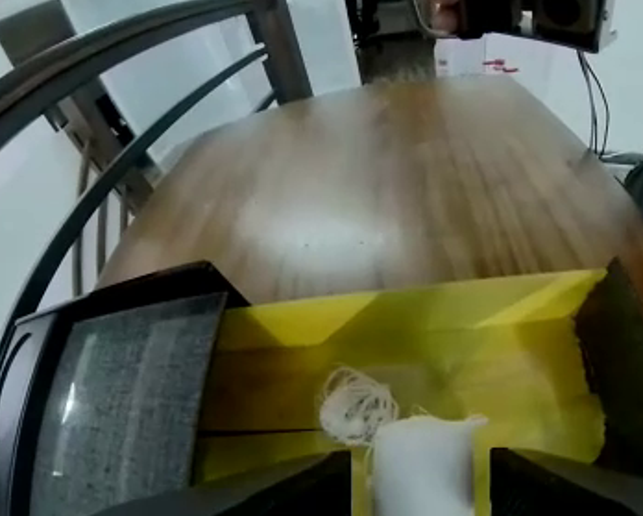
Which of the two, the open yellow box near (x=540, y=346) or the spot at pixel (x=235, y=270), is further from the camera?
The spot at pixel (x=235, y=270) is the farther one.
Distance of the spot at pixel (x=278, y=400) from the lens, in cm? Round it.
The depth is 15 centimeters.
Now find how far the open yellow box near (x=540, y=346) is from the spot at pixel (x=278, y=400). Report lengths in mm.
About 150 millimeters, straight-line.
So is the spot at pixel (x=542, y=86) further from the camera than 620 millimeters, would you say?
yep
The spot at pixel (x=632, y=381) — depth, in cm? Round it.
6 centimeters or so.
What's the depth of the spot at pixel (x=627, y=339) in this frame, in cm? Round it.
It's roughly 7 centimeters from the lens.
